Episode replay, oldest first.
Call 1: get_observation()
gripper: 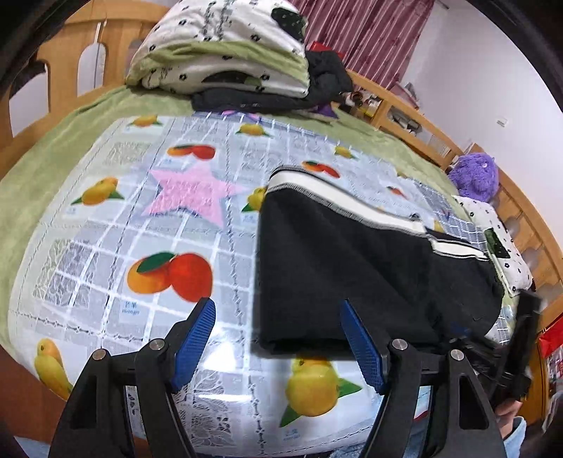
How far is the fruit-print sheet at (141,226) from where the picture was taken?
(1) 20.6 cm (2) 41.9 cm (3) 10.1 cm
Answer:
(1) 20.6 cm
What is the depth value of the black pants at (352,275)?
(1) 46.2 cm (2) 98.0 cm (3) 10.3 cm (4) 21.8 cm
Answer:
(4) 21.8 cm
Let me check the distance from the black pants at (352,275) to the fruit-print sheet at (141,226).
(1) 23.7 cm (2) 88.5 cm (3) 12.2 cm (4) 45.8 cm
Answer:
(1) 23.7 cm
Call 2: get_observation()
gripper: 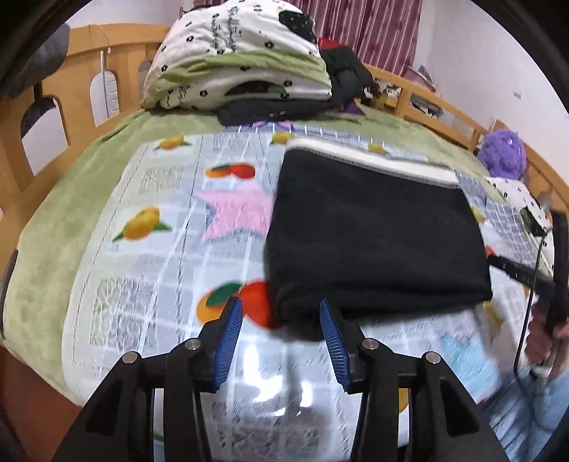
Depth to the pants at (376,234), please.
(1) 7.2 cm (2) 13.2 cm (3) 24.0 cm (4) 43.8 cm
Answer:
(3) 24.0 cm
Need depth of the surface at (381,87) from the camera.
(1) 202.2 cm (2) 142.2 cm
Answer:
(2) 142.2 cm
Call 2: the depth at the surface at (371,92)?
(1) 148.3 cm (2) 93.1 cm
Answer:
(1) 148.3 cm
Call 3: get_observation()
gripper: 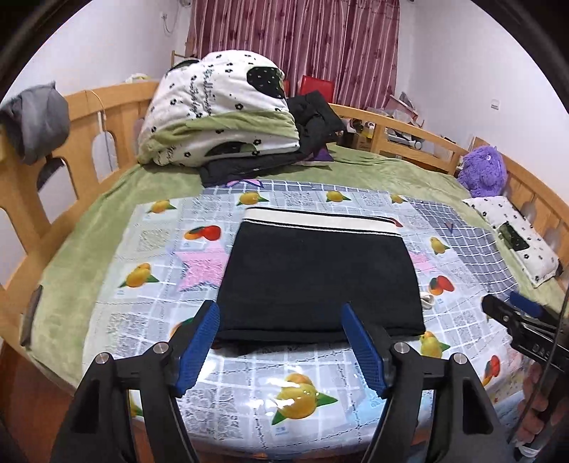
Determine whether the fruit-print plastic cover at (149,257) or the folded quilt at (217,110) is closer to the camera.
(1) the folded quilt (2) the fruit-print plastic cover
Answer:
(2) the fruit-print plastic cover
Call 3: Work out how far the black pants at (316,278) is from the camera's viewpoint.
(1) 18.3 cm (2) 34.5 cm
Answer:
(2) 34.5 cm
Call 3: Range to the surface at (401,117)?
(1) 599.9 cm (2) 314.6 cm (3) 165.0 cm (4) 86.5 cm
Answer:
(3) 165.0 cm
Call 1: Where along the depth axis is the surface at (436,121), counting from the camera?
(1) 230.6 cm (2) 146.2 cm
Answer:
(2) 146.2 cm
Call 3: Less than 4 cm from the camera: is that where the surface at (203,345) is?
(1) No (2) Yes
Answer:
(1) No
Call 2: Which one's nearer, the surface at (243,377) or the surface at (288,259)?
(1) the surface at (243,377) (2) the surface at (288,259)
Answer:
(1) the surface at (243,377)
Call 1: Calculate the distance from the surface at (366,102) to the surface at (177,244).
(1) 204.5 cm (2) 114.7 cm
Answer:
(1) 204.5 cm
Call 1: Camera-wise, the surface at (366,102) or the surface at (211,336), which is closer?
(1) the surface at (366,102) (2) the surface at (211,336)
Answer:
(2) the surface at (211,336)
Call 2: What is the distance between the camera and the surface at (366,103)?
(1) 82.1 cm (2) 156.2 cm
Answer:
(2) 156.2 cm
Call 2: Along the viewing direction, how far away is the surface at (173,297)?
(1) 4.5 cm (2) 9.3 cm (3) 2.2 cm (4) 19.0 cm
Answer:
(4) 19.0 cm
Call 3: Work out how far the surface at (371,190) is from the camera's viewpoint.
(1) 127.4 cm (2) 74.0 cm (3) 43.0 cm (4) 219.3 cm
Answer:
(2) 74.0 cm
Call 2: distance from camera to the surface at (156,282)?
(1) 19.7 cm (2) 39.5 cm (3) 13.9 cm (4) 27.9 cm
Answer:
(1) 19.7 cm
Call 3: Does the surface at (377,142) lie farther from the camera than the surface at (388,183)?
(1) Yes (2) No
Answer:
(1) Yes
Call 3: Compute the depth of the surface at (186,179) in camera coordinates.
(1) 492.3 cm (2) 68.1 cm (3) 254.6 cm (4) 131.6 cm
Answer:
(2) 68.1 cm
